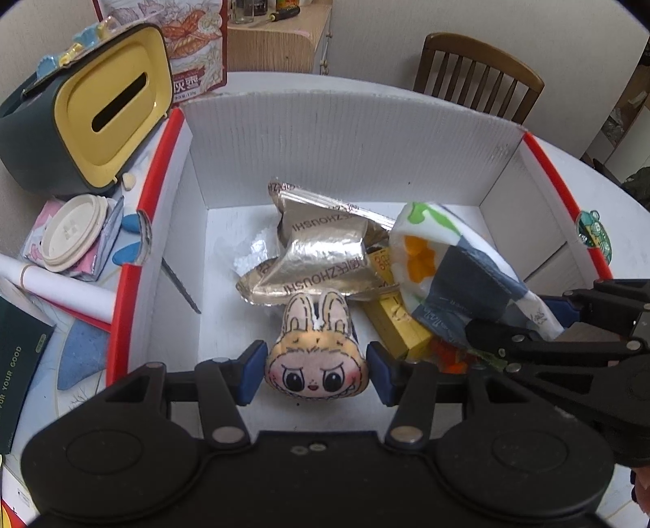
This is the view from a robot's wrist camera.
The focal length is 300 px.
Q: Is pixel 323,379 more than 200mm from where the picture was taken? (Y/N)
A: N.
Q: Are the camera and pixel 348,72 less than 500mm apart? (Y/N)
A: N.
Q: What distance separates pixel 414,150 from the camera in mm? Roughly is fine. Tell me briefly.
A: Looks like 214mm.
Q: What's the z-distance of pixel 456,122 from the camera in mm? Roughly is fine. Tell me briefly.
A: Its depth is about 190mm.
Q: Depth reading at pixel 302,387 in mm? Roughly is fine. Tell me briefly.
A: It's about 131mm away.
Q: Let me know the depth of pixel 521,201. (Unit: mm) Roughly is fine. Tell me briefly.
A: Approximately 213mm.
